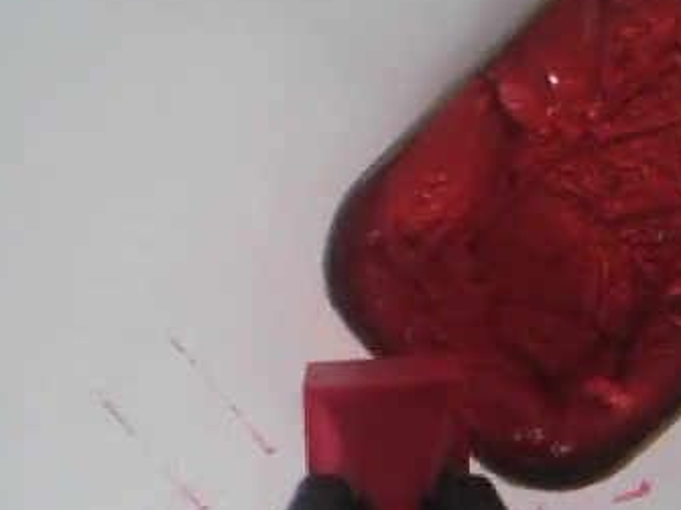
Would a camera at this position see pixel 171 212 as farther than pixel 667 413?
Yes

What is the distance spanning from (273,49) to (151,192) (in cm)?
4.5

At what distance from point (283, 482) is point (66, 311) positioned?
0.221ft

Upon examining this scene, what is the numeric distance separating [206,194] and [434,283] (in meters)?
0.061

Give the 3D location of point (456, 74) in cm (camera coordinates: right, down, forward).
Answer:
(2.7, -4.2, 23.5)

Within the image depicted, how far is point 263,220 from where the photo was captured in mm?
241

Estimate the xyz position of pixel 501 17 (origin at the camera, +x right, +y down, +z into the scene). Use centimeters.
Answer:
(3.7, -5.5, 23.3)

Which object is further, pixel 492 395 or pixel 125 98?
pixel 125 98

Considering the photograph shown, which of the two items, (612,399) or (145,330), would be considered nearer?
(612,399)

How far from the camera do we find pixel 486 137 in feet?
0.706

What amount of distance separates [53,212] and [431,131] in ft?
0.314

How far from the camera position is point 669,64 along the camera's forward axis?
0.723 feet

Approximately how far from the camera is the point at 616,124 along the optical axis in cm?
22.1

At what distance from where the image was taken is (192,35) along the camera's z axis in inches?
9.51

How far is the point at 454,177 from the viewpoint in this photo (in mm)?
216

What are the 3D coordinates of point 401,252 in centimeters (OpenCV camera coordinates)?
(1.3, 0.0, 21.9)

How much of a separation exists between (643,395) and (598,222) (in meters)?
0.040

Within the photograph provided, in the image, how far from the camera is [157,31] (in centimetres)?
24.2

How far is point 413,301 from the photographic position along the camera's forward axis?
0.720ft

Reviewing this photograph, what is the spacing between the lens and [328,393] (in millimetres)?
120
